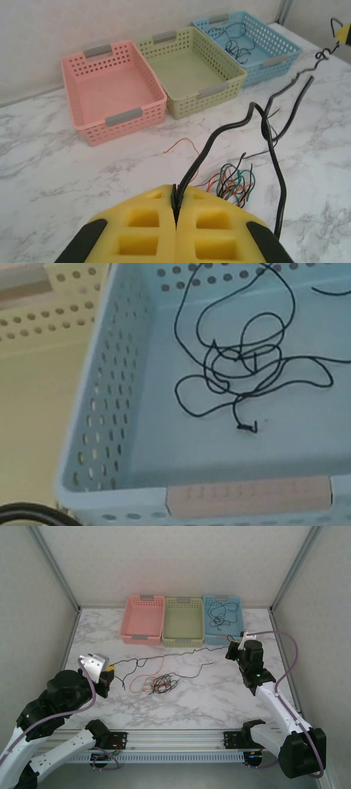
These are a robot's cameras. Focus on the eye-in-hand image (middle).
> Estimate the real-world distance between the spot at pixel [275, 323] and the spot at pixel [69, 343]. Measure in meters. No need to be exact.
~0.20 m
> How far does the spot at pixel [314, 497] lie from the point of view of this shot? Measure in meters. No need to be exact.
~0.24 m
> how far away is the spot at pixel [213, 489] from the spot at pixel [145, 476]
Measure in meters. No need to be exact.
~0.13 m
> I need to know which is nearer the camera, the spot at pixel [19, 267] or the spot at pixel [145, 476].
the spot at pixel [145, 476]
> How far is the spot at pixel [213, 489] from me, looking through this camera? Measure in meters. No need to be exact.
~0.26 m
